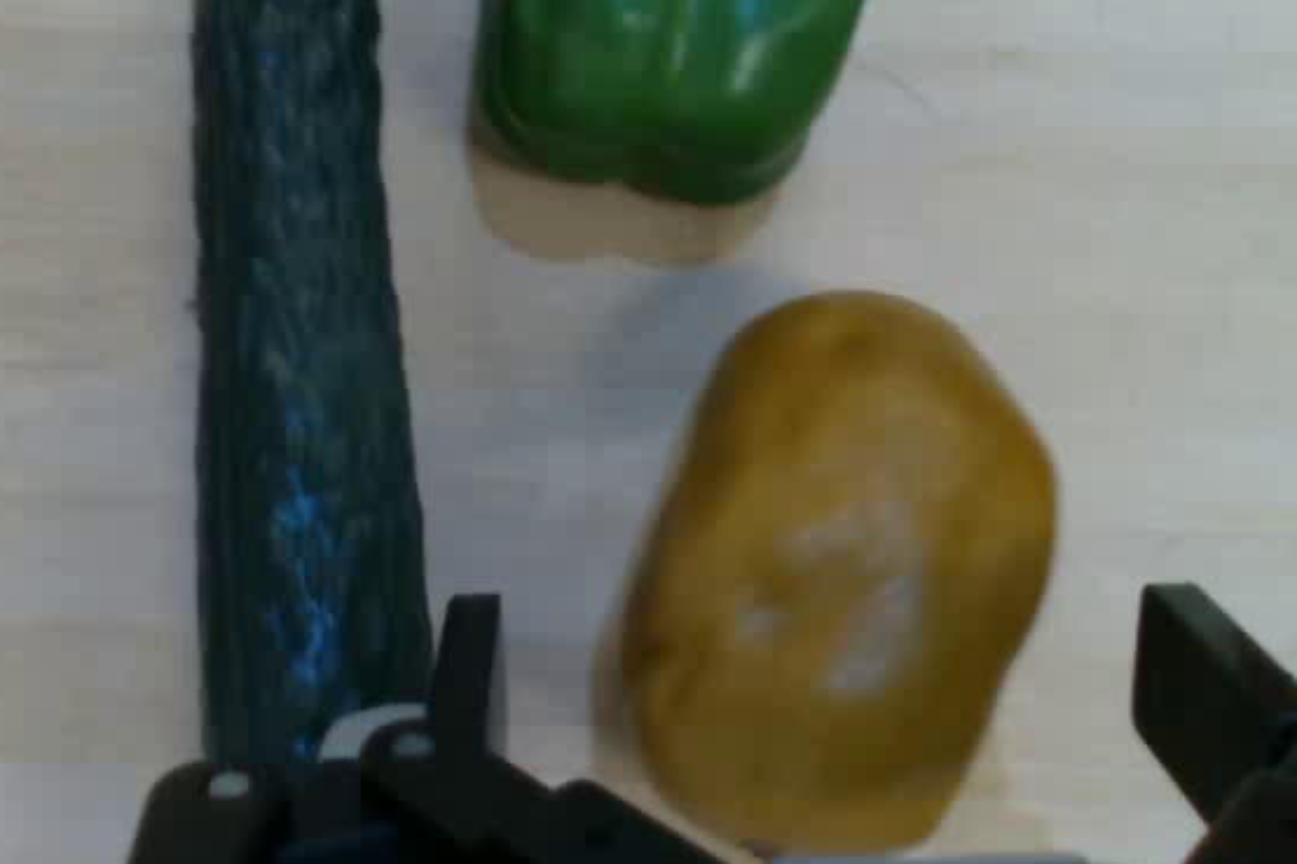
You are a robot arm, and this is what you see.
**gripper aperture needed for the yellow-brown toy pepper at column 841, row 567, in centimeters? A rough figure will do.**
6 centimeters

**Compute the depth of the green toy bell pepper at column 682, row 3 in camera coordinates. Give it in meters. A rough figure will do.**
0.23 meters

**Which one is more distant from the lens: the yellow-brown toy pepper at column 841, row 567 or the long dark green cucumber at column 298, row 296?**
the long dark green cucumber

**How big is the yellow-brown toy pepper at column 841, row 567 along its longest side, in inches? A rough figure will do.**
3 inches

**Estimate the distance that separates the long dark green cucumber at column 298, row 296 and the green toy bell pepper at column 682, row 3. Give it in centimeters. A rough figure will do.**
8 centimeters

